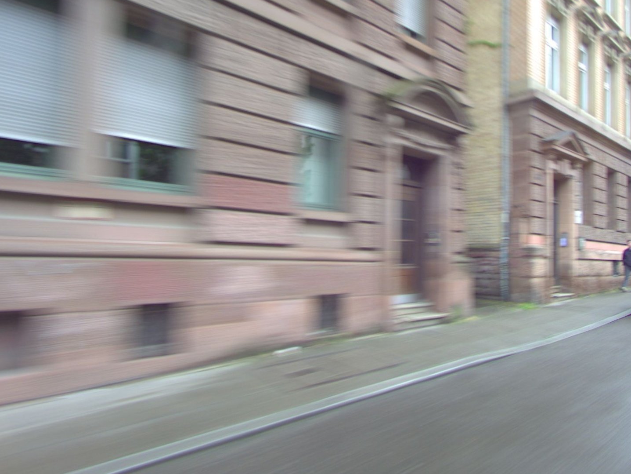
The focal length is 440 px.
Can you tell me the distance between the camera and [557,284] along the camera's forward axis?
1149 cm

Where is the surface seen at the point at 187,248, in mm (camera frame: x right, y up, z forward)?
(-1464, -124, 5085)

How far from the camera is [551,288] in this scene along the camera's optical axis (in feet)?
34.9

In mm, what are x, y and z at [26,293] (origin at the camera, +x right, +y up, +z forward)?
(-2634, -502, 4132)

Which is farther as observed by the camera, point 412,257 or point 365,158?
point 412,257

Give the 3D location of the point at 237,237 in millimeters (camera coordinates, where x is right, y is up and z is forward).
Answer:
(-963, -1, 5507)

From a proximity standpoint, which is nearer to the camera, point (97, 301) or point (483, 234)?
point (97, 301)

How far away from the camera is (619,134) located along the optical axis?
13.6 metres

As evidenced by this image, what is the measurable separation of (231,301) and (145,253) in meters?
1.15

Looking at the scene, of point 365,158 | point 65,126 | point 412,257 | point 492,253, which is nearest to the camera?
point 65,126

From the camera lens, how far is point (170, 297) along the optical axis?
4.93 metres

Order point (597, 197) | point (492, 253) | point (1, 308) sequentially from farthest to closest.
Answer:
1. point (597, 197)
2. point (492, 253)
3. point (1, 308)

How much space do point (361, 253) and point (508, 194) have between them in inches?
238

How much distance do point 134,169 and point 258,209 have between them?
557cm

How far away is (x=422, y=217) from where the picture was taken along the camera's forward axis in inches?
327

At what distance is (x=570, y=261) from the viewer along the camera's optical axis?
11702mm

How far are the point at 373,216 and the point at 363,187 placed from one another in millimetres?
513

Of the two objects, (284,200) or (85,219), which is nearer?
(85,219)

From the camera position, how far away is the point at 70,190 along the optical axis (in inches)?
176

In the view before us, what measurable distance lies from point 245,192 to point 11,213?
2394 millimetres

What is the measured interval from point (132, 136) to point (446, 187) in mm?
5387

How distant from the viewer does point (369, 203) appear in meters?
6.92

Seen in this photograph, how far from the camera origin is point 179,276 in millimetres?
4991
